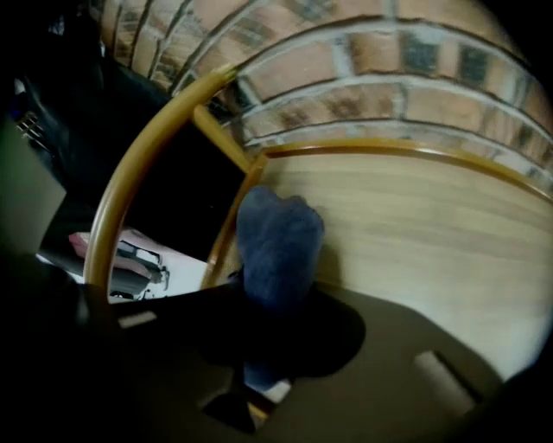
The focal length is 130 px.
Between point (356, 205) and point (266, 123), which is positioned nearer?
point (356, 205)

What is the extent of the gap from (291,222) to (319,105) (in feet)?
0.489

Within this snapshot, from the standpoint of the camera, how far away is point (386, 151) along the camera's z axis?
0.296 ft

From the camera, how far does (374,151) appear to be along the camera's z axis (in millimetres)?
97

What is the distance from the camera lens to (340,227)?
0.300 ft

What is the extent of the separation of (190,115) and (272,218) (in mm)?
140

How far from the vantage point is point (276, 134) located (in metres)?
0.191

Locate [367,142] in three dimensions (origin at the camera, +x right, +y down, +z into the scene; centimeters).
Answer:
(8.2, -6.8, 9.6)

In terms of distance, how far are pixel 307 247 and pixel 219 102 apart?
0.239 meters

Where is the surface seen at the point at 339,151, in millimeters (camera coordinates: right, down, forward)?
(61, -65, 116)

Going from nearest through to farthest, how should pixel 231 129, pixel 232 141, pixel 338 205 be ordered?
pixel 338 205, pixel 232 141, pixel 231 129

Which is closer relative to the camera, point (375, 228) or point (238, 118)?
point (375, 228)

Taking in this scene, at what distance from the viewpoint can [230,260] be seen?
5.25 inches

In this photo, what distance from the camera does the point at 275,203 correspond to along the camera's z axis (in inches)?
4.31

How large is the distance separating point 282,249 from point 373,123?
180mm

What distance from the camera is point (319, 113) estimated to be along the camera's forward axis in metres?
0.137

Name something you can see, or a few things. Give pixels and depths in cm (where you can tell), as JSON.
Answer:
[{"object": "dark blue cloth", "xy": [276, 246], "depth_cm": 8.5}, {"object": "curved brass-coloured rail", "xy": [147, 163]}]

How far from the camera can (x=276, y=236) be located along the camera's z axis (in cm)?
9.0
